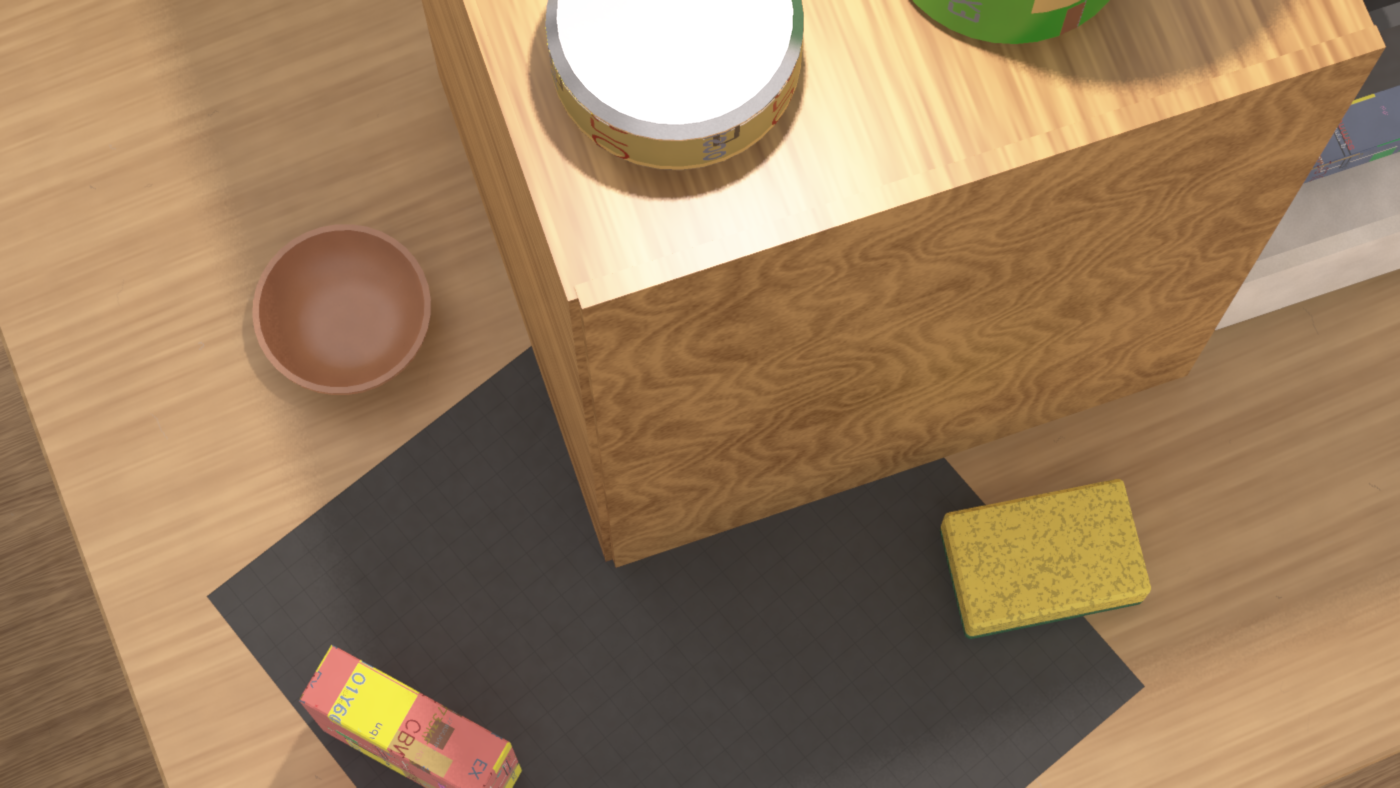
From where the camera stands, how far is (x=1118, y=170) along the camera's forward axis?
937 mm

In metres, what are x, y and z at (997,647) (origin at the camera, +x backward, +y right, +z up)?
(-1.238, 0.138, -0.117)

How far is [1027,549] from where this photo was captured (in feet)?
4.014

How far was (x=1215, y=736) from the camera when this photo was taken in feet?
4.023

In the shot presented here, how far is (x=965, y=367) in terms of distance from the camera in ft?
3.676

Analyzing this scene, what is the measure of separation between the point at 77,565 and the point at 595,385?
45.48 inches

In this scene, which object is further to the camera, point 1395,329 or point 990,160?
point 1395,329

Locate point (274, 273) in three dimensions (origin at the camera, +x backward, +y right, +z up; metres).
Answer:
(-1.267, -0.202, 0.057)

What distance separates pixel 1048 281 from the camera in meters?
1.040

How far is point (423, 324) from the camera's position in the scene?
125.4cm

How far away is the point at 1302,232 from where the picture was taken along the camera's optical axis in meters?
1.284

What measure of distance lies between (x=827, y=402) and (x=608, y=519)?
4.98 inches

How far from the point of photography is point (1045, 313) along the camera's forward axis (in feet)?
3.552

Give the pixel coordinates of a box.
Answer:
(405, 727)

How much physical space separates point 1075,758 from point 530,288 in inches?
13.43

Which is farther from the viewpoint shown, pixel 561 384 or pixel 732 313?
pixel 561 384

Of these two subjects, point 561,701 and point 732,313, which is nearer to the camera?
point 732,313

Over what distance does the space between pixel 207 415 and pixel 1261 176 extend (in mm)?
526
